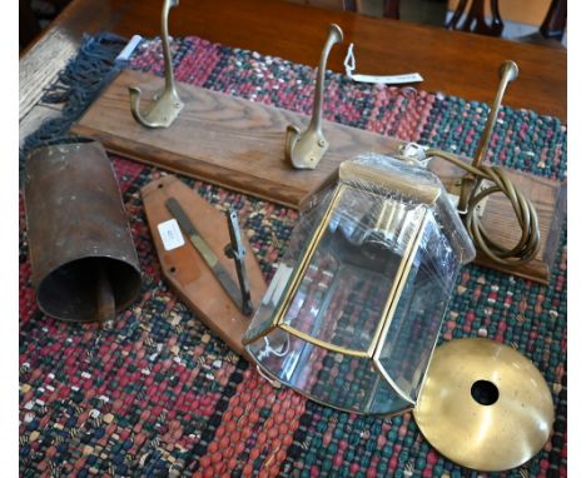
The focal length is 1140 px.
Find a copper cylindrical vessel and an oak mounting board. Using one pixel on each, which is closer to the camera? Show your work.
Copper cylindrical vessel: pixel (78, 233), depth ≈ 126.2 cm
Oak mounting board: pixel (261, 157), depth ≈ 143.8 cm
Depths: 126.2 < 143.8
Closer to the camera: copper cylindrical vessel
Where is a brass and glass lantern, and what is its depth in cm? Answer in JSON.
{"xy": [362, 289], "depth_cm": 116.9}
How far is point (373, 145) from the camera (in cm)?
143.7
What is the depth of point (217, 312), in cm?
130.7
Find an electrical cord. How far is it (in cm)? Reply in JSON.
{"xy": [517, 207], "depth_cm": 122.6}
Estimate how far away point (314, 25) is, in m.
1.581
